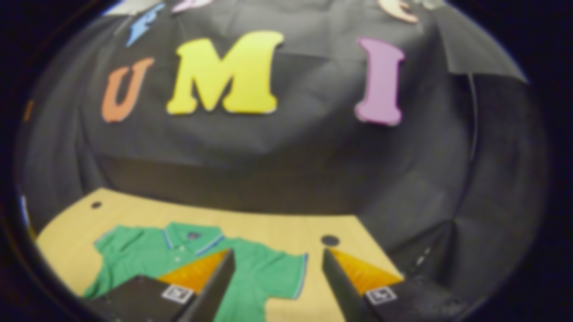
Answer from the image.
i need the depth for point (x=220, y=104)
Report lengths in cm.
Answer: Approximately 47.2 cm.
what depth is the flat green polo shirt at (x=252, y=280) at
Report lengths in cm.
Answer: Approximately 28.3 cm.
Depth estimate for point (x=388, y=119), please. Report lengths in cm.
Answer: Approximately 47.4 cm.
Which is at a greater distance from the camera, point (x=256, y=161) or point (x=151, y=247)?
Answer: Point (x=256, y=161).
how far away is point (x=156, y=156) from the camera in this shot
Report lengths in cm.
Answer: Approximately 48.3 cm.
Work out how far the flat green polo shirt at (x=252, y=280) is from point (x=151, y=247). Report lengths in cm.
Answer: Approximately 26.6 cm.
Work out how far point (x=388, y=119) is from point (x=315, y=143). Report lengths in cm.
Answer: Approximately 25.1 cm.
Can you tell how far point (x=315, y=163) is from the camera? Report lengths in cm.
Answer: Approximately 52.7 cm.
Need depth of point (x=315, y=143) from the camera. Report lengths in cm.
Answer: Approximately 50.5 cm.
